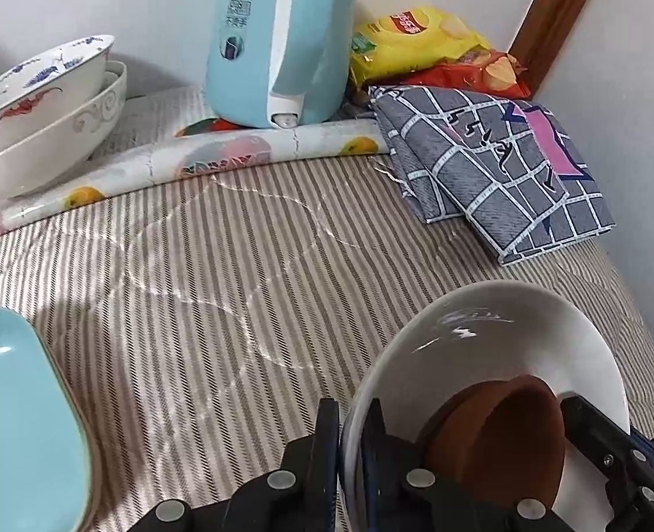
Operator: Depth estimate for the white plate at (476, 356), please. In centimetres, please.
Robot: 12.5 cm or so.
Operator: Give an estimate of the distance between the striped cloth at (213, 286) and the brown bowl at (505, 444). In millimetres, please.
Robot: Roughly 194 mm in a straight line.
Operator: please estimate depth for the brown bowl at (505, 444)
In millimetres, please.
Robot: About 112 mm from the camera.
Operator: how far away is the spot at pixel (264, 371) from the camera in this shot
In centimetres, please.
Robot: Roughly 20.4 cm.
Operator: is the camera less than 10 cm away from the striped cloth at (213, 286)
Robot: No
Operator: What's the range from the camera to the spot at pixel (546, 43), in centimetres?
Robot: 43.5 cm.
